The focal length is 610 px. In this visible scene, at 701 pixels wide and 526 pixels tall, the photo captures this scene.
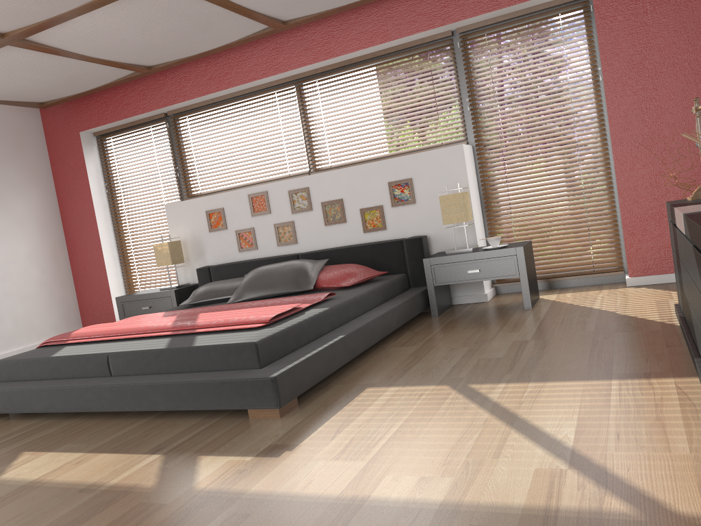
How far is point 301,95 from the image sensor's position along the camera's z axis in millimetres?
5308

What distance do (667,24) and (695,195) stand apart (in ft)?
5.30

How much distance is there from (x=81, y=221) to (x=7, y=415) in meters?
3.29

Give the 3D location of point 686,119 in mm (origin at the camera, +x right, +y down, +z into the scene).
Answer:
(2220, -946, 4005)

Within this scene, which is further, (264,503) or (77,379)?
(77,379)

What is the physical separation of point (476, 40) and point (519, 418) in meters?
3.46

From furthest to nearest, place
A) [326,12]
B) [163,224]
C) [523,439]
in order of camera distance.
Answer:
[163,224] → [326,12] → [523,439]

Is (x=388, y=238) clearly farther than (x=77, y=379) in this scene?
Yes

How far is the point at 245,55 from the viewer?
5.30m

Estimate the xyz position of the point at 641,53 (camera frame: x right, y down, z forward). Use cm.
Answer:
(194, -140, 406)

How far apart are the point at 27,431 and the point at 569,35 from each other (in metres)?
4.32

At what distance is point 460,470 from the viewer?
180 cm

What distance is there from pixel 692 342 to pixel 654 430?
86cm

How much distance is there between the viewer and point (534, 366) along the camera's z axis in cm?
274

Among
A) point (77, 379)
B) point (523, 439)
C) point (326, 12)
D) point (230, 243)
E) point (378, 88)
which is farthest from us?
point (230, 243)

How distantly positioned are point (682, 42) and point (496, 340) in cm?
239

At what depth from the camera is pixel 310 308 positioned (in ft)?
11.6

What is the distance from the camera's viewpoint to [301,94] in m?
5.32

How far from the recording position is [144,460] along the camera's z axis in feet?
7.68

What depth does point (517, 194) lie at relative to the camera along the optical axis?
468 centimetres

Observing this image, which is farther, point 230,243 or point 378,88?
point 230,243

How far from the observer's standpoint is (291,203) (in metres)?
5.18

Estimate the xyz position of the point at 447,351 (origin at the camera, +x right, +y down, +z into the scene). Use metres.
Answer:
(0.52, 0.48, 3.28)
